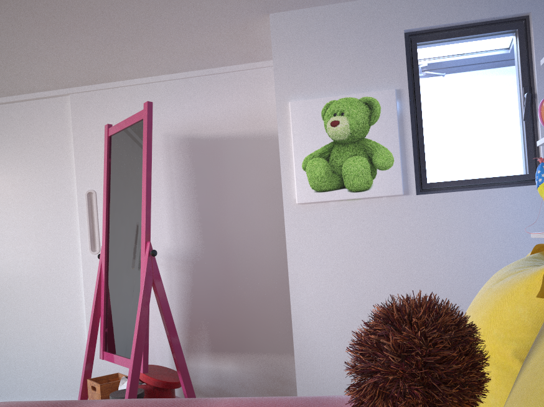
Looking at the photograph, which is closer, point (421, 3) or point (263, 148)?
point (421, 3)

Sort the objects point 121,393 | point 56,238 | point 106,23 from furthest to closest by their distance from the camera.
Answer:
point 56,238 > point 106,23 > point 121,393

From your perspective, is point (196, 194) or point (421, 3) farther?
point (196, 194)

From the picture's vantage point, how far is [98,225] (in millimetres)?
2961

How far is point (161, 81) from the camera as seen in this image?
292 centimetres

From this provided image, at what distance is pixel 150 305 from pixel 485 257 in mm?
1677

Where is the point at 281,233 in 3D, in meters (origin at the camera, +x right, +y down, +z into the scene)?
(0.05, 0.15, 2.77)

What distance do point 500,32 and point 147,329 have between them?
1902 millimetres

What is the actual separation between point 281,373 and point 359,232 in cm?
89

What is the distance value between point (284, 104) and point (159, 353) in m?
1.45

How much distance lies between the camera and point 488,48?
2.33 meters

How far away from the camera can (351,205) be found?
234cm

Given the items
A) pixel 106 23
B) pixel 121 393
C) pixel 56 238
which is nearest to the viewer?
pixel 121 393

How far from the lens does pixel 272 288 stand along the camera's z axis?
276 centimetres

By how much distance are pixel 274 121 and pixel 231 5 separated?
2.02ft

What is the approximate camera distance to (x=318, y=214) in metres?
2.37

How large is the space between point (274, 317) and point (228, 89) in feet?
3.90

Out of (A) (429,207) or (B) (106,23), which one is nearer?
(A) (429,207)

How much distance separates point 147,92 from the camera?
295cm

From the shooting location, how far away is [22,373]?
303 centimetres

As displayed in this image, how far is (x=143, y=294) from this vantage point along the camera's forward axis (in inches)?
87.6

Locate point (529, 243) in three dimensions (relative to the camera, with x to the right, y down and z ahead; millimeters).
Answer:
(1030, 162, 2201)

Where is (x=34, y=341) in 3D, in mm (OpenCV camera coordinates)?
(-1323, 769, 3024)
